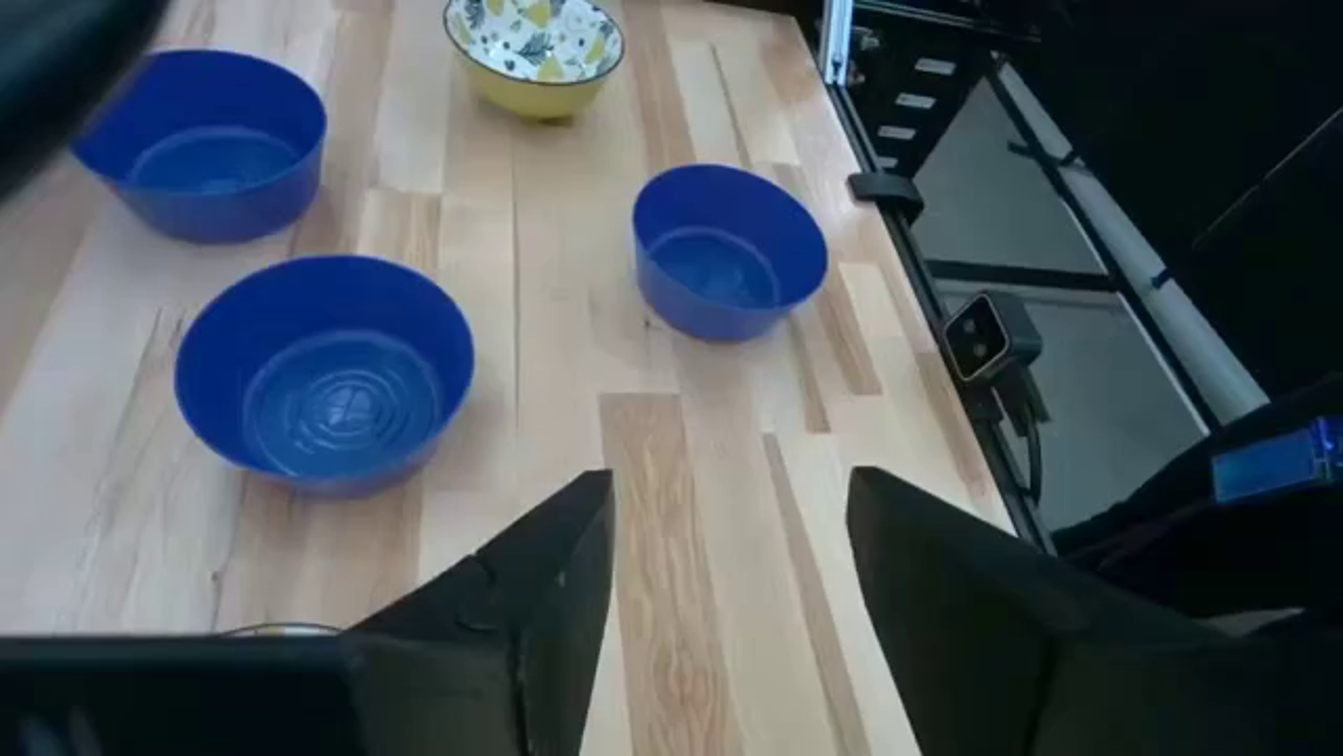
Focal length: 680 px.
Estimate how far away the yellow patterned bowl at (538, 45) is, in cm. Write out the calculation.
Real span: about 10.9 cm
Edges: (466, 59), (620, 59)
Apparent span = 620 - 466 = 154 px
Depth = focal length * real span / apparent span = 680 * 10.9 / 154 = 48.1 cm
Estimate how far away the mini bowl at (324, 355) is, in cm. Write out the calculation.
Real span: about 11.1 cm
Edges: (279, 479), (367, 259)
Apparent span = sqrt((367 - 279)^2 + (479 - 259)^2) = 237 px
Depth = focal length * real span / apparent span = 680 * 11.1 / 237 = 31.8 cm
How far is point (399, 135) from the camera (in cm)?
45.4
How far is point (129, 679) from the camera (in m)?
0.035
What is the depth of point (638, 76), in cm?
56.0
